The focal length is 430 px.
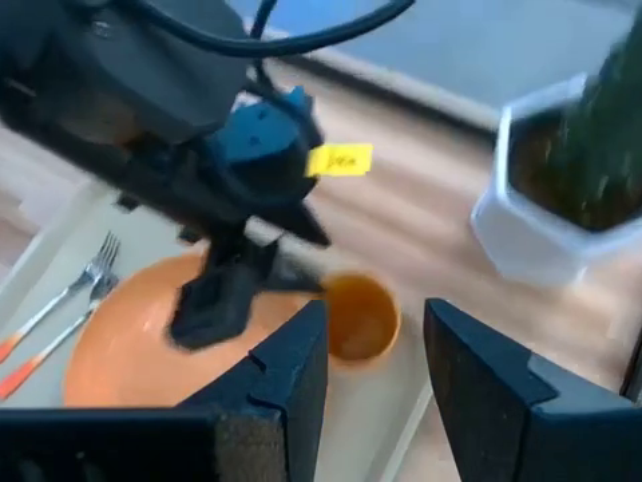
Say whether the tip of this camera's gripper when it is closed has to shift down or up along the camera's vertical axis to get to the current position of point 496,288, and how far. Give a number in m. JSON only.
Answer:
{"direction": "down", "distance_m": 0.029}

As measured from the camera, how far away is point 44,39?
15.0cm

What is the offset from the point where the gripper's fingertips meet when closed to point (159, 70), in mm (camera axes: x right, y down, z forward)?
(-73, -80, 49)

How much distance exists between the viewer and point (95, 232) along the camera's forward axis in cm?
51.2

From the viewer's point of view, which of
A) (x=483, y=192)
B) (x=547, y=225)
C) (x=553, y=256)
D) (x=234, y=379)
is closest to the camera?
(x=234, y=379)

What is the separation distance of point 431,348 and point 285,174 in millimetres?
162

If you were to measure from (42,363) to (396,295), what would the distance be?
379mm

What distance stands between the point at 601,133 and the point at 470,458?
0.252 meters

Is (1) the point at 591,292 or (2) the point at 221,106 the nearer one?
(2) the point at 221,106

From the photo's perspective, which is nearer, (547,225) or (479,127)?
(547,225)

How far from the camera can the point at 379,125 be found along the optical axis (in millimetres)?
507

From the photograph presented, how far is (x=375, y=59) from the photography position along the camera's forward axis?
539 millimetres

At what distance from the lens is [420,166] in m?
0.483

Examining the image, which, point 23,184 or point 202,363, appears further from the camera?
point 23,184

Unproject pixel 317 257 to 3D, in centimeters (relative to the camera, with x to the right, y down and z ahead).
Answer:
(-0.3, 1.8, 46.7)

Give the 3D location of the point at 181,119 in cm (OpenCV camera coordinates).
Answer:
(-5.2, -4.5, 16.3)

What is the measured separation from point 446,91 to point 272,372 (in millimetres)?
499

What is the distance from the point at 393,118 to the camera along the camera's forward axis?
0.508 m

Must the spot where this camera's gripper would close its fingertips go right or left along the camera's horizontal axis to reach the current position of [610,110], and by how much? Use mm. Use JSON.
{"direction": "right", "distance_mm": 152}

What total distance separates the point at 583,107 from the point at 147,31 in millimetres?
249

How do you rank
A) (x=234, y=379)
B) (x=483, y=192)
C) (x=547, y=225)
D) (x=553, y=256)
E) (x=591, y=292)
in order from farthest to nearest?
(x=483, y=192)
(x=591, y=292)
(x=553, y=256)
(x=547, y=225)
(x=234, y=379)

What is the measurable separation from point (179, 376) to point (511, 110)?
1.282 ft

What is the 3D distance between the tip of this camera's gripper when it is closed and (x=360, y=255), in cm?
35.3

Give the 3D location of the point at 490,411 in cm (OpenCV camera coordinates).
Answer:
(2.7, 2.8, 6.9)

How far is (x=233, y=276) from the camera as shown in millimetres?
235

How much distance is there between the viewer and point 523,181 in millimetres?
325

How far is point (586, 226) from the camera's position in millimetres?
305
